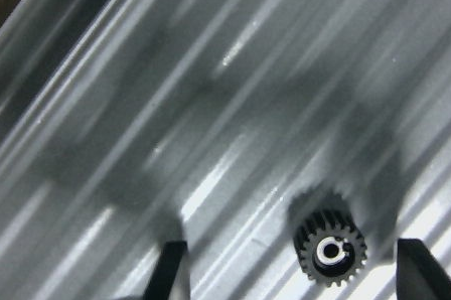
How wide is the bearing gear, so I know how far to open the claw? Give it in centimetres. -> approx. 2.1 centimetres
camera to the bearing gear distance pls
Give it in centimetres. -> approx. 14.5 centimetres
